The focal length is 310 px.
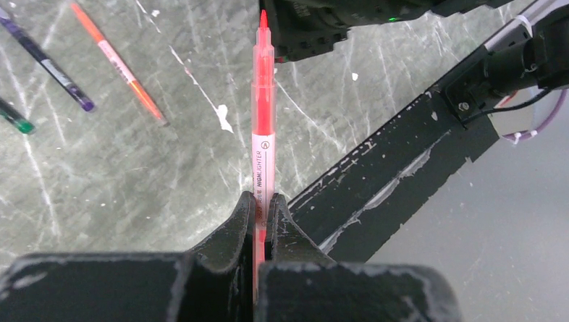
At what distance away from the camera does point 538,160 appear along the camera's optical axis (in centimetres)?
48.6

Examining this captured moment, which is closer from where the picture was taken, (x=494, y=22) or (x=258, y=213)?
(x=258, y=213)

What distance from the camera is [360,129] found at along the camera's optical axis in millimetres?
398

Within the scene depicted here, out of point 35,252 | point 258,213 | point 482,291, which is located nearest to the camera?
point 258,213

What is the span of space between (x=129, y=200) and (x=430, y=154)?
1.229 feet

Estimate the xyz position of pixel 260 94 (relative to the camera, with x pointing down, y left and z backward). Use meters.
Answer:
(-0.025, 0.009, -0.116)

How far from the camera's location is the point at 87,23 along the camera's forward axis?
0.307 meters

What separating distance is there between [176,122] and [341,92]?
0.662 feet

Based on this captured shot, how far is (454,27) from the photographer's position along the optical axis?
1.501 feet

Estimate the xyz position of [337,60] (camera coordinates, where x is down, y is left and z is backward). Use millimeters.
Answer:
(-127, -67, -395)

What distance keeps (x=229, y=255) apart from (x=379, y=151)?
356mm

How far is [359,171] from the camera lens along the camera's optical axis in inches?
15.46

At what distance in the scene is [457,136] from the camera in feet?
1.442

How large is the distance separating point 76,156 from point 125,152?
4.5 centimetres

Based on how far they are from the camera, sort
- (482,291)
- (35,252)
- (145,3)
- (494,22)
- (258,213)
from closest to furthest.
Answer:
(258,213) < (35,252) < (145,3) < (482,291) < (494,22)

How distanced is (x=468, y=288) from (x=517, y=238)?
115mm

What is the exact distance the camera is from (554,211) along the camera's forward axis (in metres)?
0.491

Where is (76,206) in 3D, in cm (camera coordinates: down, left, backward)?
(4.4, 20.3, -29.9)

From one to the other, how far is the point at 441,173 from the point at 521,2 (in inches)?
12.84

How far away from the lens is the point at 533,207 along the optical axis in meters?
0.477

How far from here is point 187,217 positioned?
329 millimetres

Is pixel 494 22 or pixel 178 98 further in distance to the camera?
pixel 494 22
